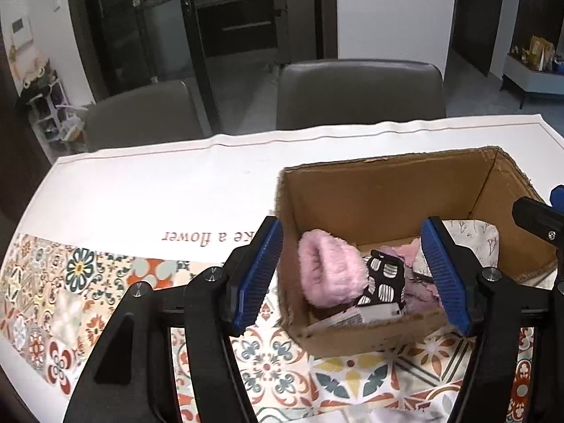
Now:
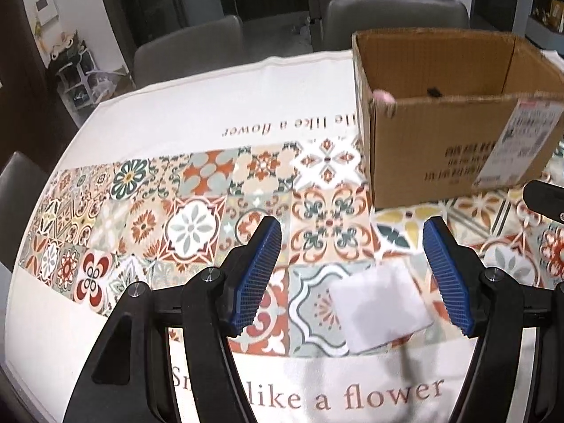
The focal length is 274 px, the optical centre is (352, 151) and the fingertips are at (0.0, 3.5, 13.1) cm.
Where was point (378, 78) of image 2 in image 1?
[313, 217]
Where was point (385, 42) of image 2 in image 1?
[323, 176]
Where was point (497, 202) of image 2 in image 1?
[452, 345]
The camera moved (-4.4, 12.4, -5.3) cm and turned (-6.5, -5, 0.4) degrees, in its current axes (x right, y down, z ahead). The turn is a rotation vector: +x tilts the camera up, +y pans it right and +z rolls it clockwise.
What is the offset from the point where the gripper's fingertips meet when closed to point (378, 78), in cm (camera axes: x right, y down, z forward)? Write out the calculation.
Match in image 1: (313, 217)
Lens distortion: small
With the camera's turn undone = (313, 217) rotated by (6.5, 5, -0.4) degrees = (338, 185)
Parallax in y = 185 - 78 = 107 px
Pixels from centre = 185 - 151 = 34 px
Depth = (focal length * move down - pixels from centre * move ahead) / parallax = (274 * 12.4 - 34 * (-5.3)) / 107 = (3397.6 - (-180.2)) / 107 = 3577.8 / 107 = 33.4 cm
Right of the camera ≈ 3.3 cm
Down from the camera ≈ -9.2 cm
From the fingertips = (right, down, depth) - fingertips = (3.3, -9.2, 33.4) - (0.0, 3.5, 13.1) = (3.3, -12.7, 20.3) cm
Between the fingers? no
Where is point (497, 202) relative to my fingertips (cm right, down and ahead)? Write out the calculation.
Match in image 1: (452, 345)
Lens distortion: too large to triangulate
Depth by eye ≈ 29.9 cm
Right of the camera ≈ 17.9 cm
Down from the camera ≈ 6.3 cm
From the fingertips = (right, down, depth) - fingertips = (17.9, 6.3, 29.9) - (0.0, 3.5, 13.1) = (17.9, 2.8, 16.8) cm
Between the fingers? no
